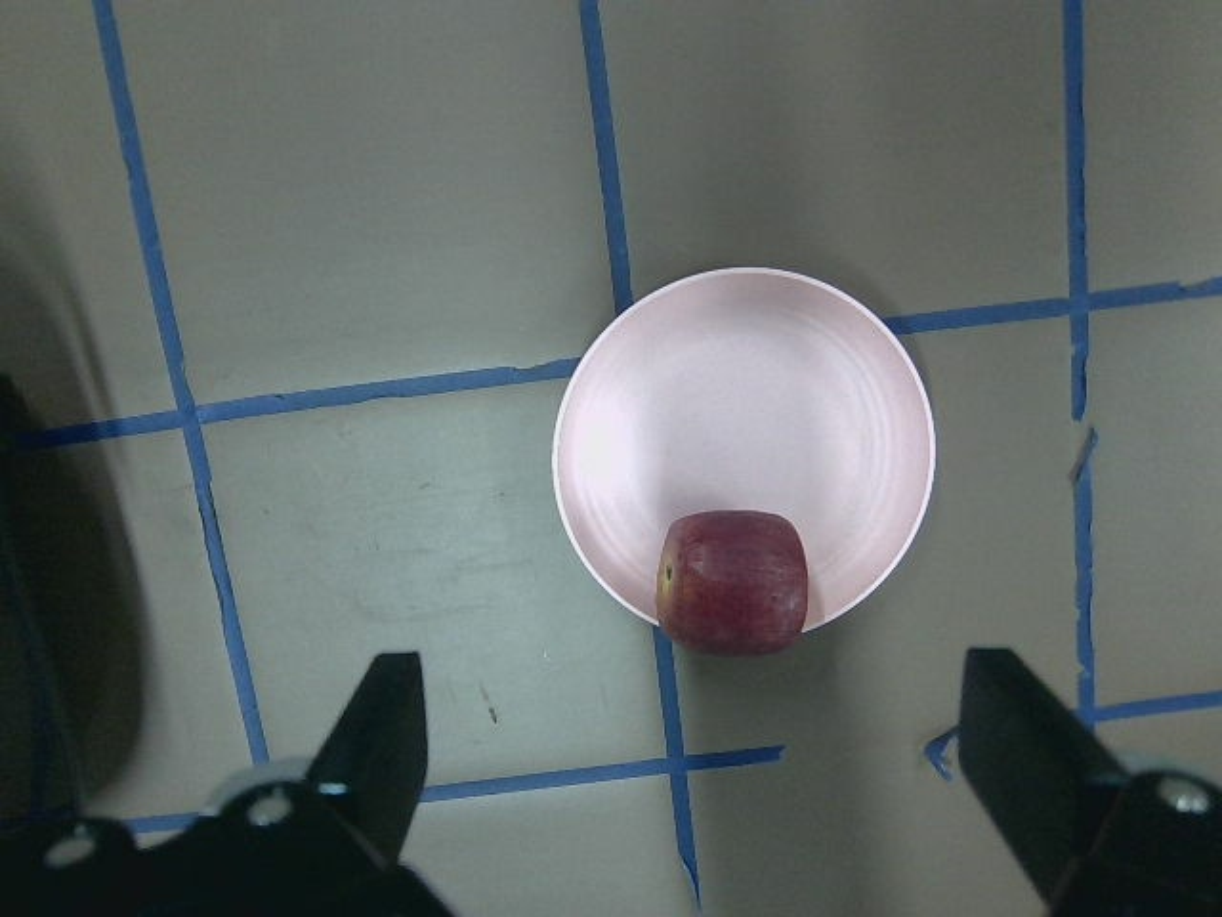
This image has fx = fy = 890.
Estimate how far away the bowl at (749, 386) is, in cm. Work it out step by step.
Physical size ≈ 19.5 cm
Opposite edges: (554, 440), (934, 454)
Size in the image = √((934 - 554)² + (454 - 440)²) = 380 px
Depth = focal length · physical size / size in the image = 890 · 19.5 / 380 = 45.7 cm
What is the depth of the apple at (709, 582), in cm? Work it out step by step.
Physical size ≈ 7.2 cm
Opposite edges: (657, 582), (806, 582)
Size in the image = 806 - 657 = 149 px
Depth = focal length · physical size / size in the image = 890 · 7.2 / 149 = 43.0 cm
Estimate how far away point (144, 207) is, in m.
0.453
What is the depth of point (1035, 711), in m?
0.122
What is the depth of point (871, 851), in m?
0.530
